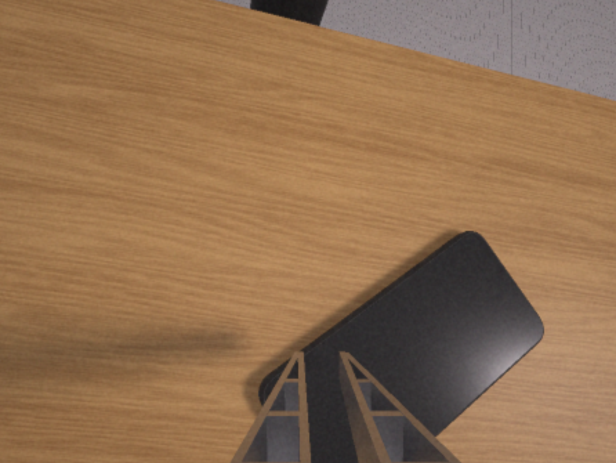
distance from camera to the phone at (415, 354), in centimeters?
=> Approx. 18.7 cm
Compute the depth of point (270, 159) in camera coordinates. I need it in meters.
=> Approx. 0.202 m
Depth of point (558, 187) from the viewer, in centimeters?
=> Approx. 23.9 cm
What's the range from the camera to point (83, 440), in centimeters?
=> Approx. 15.5 cm
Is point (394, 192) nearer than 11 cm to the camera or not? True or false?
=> False
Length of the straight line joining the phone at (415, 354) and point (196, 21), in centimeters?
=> Approx. 20.4 cm
